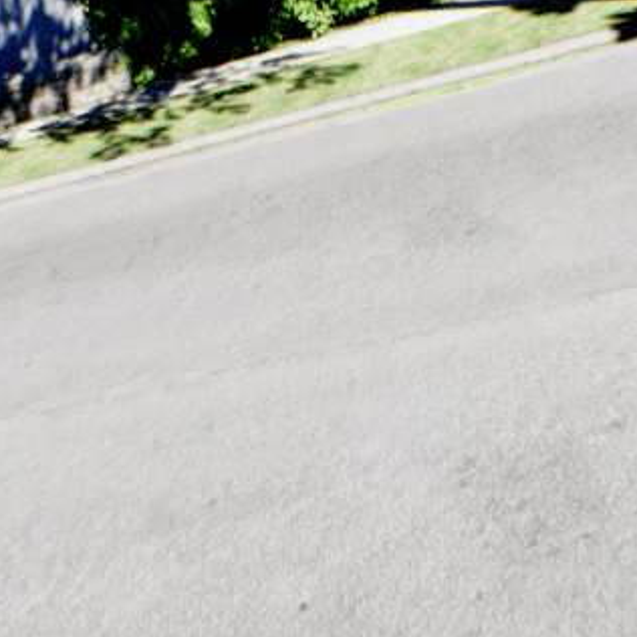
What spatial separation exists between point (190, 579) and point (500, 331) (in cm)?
240

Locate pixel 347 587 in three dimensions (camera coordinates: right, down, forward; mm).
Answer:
(141, 1293, 3185)

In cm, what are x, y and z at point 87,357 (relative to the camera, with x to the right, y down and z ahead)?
(-187, 31, 523)

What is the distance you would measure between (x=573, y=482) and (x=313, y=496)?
136cm

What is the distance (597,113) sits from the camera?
621 cm

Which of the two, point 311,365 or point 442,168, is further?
point 442,168

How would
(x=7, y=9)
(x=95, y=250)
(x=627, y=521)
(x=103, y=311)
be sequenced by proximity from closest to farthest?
1. (x=627, y=521)
2. (x=103, y=311)
3. (x=95, y=250)
4. (x=7, y=9)

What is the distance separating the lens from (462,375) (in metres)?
4.04

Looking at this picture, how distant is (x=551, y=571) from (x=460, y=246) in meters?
2.71

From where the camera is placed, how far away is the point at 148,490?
3979mm

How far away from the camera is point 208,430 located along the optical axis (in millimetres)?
4243

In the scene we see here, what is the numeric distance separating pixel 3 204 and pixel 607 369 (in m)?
7.75

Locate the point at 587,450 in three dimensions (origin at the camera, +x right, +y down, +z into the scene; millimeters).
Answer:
(1406, 682, 3417)

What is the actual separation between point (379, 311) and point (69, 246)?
391cm

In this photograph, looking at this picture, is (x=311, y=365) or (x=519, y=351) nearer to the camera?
(x=519, y=351)

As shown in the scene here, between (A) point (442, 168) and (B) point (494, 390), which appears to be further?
(A) point (442, 168)

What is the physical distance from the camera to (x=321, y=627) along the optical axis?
307 cm

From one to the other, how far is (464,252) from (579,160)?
5.19ft

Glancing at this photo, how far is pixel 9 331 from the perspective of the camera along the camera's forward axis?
5866 mm

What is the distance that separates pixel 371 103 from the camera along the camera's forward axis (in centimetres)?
785

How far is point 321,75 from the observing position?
8891mm

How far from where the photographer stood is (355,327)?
4658mm

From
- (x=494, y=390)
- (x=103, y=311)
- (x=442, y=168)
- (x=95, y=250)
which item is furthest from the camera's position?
(x=95, y=250)
